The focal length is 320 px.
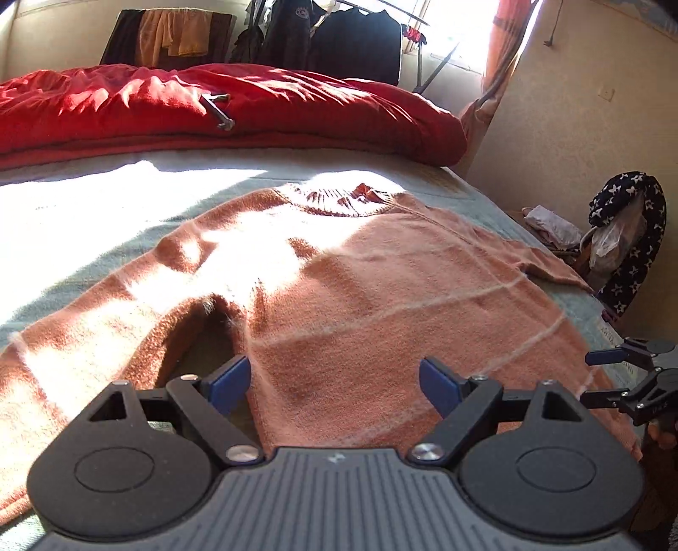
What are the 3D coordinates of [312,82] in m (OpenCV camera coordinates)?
(-0.058, -0.510, 0.672)

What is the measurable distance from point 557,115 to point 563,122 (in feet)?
0.186

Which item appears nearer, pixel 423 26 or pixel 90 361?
pixel 90 361

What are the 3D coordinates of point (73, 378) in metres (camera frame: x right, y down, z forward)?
(-0.173, 0.061, 0.148)

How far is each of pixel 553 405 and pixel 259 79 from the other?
2.733 ft

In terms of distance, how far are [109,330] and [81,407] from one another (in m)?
0.068

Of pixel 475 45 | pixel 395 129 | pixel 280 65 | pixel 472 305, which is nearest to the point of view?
pixel 472 305

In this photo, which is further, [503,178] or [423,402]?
[503,178]

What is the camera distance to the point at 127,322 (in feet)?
0.659

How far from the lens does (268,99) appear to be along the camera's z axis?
21.94 inches

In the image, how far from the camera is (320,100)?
60.6cm

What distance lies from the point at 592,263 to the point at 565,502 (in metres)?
1.294

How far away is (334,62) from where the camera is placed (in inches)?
53.43

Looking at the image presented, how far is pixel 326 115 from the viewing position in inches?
24.72

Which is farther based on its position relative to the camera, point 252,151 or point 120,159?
point 252,151

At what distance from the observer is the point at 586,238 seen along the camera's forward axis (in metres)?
1.063

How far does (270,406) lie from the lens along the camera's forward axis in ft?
0.607

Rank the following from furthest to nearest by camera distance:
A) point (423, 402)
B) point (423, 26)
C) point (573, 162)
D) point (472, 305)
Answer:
point (423, 26) → point (573, 162) → point (472, 305) → point (423, 402)

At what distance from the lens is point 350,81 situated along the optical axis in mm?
1007

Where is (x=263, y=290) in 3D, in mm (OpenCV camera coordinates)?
(-62, 4, 264)

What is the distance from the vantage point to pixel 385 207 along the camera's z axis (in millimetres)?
478

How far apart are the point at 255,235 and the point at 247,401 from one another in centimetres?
19.5

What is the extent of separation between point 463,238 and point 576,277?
14.74 inches
